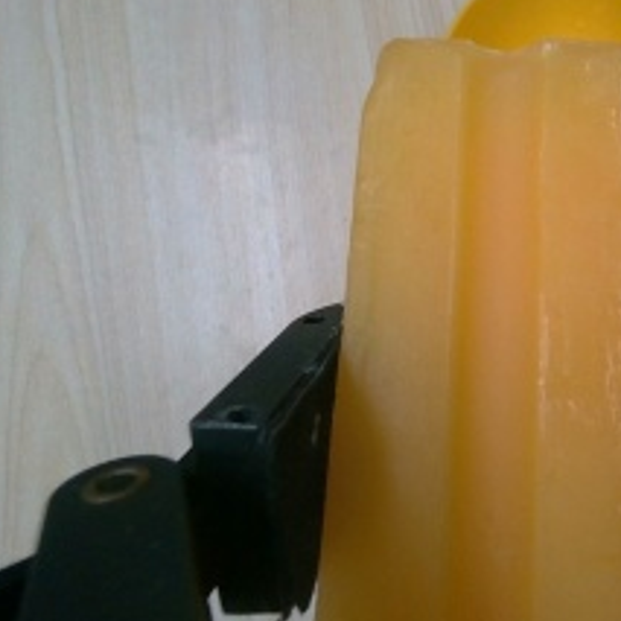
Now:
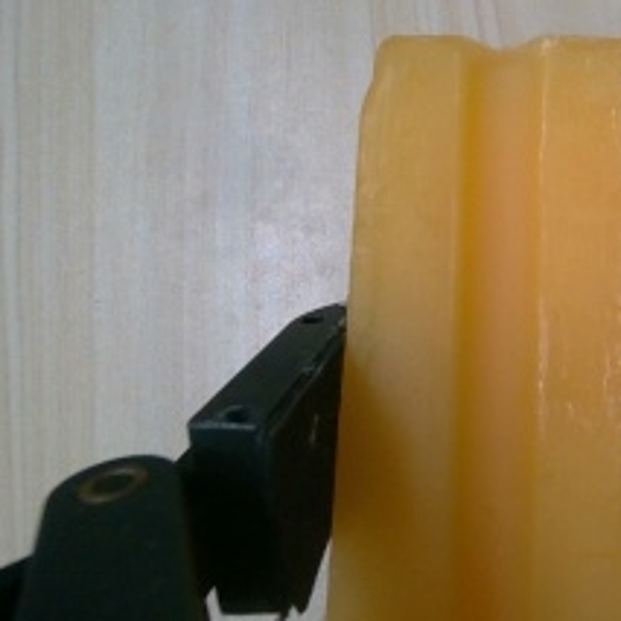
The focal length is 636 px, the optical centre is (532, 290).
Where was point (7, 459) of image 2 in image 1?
[85, 322]
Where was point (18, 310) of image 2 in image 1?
[82, 205]
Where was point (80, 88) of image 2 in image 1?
[114, 27]
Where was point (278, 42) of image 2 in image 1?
out of view
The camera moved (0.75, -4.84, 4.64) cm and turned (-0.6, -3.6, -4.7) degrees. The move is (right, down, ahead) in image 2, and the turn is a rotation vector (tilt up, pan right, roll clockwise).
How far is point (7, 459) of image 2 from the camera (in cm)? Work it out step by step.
Match in image 1: (85, 322)
Lens distortion: too large to triangulate
Estimated depth ≈ 16.8 cm
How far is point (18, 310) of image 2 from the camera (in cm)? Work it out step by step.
Match in image 1: (82, 205)
Lens distortion: small
Corrected for the turn = (82, 205) rotated by (0.6, 3.6, 4.7) degrees = (147, 168)
Disparity in y = 168 − 310 = -142 px
Pixels from centre = 168 − 290 = -122 px
Depth = (focal length × move down − pixels from centre × move ahead) ÷ disparity = (636 × (-4.84) − (-122) × 4.64) ÷ (-142) = (-3078.24 − (-566.08)) ÷ (-142) = -2512.16 ÷ (-142) = 17.7 cm
